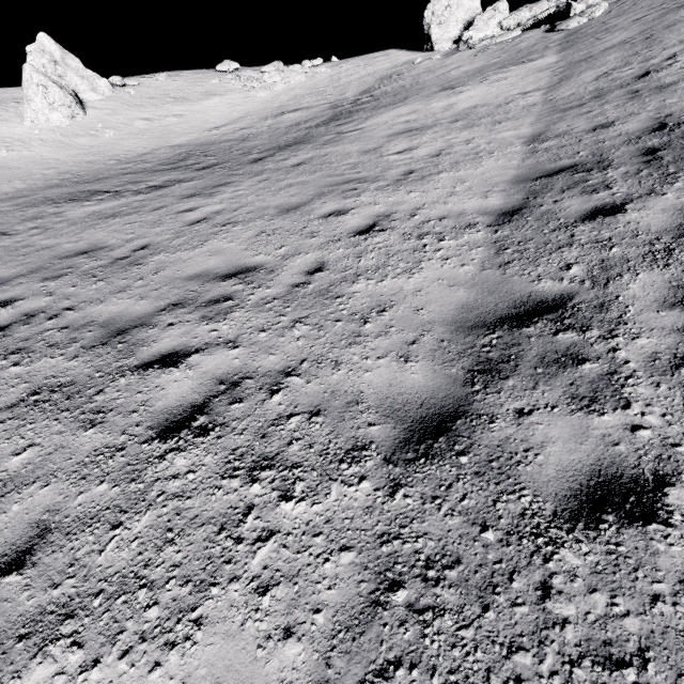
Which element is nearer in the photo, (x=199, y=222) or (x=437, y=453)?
(x=437, y=453)

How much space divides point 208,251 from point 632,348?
6.04m

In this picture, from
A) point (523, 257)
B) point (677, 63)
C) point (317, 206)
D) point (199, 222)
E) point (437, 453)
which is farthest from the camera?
point (677, 63)

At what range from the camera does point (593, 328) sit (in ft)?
10.4

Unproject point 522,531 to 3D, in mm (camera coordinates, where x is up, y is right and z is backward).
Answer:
(-1119, 1062, -2018)

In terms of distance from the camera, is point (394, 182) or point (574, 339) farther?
point (394, 182)

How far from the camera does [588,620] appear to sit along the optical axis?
65.6 inches

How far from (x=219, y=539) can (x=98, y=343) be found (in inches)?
131

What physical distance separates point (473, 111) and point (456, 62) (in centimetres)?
841

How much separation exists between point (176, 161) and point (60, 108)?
10.4 meters

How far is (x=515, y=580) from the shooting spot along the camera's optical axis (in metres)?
1.84

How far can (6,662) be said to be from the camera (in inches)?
75.9

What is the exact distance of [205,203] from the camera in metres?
8.52

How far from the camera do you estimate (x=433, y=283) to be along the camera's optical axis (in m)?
4.28

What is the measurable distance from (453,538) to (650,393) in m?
1.87

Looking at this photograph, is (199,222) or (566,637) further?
(199,222)

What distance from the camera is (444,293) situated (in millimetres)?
4098

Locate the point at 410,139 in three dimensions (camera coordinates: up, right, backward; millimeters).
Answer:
(5714, 1945, -9648)

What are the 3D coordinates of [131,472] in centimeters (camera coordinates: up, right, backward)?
(-106, -171, -278)

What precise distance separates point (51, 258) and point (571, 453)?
30.6ft

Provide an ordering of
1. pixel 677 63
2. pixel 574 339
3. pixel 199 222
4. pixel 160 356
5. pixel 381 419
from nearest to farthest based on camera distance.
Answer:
pixel 381 419 < pixel 574 339 < pixel 160 356 < pixel 199 222 < pixel 677 63

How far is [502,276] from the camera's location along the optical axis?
4.10 meters

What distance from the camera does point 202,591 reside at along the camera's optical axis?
81.3 inches
